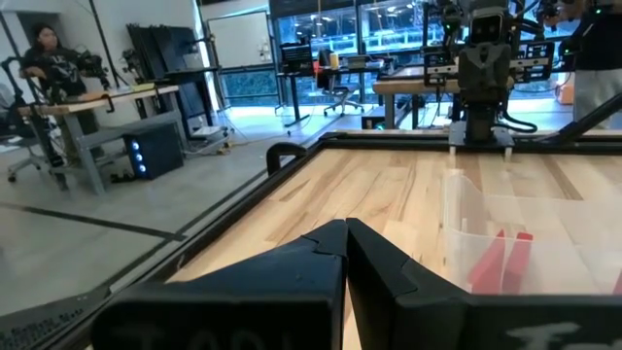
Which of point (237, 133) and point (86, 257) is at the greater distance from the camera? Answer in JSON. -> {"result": "point (237, 133)"}
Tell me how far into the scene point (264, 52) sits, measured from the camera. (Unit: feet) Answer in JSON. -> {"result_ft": 16.0}
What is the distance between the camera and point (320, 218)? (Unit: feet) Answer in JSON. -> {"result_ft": 1.6}
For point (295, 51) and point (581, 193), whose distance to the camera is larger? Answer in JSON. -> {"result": "point (295, 51)"}
